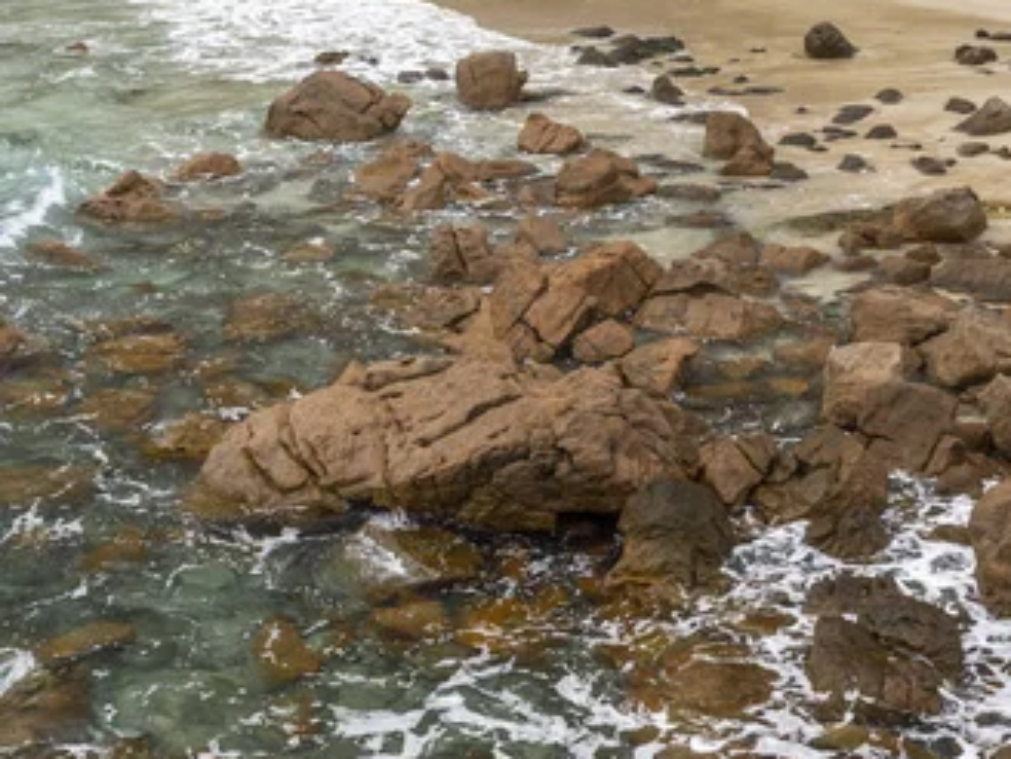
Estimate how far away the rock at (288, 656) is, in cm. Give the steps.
Edges: (255, 653), (319, 653)
Real size ≈ 24.5 cm
Apparent size = 319 − 255 = 64 px
Focal length ≈ 1370 px
Depth = focal length × real size ÷ apparent size = 1370 × 24.5 ÷ 64 = 524.5 cm
